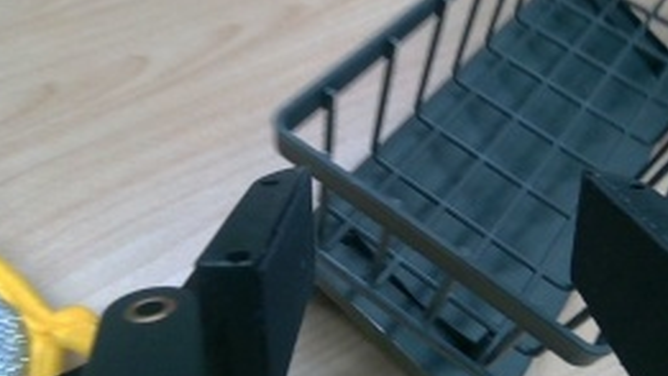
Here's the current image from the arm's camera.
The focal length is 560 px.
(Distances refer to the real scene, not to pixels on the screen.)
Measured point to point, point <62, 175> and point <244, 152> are 2.9 inches apart.
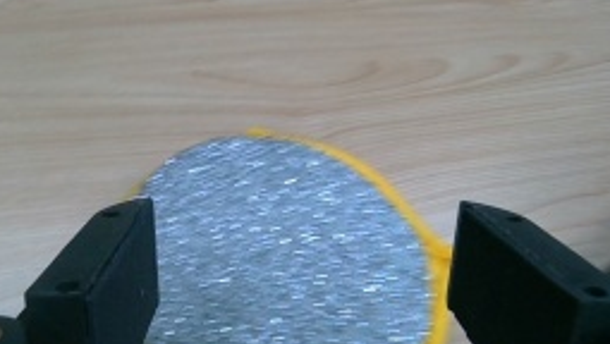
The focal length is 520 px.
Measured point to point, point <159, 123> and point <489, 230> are 6.7 inches apart.
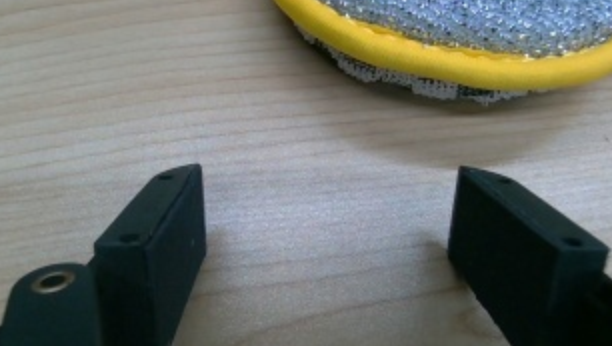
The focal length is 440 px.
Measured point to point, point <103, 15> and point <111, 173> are 2.6 inches apart.
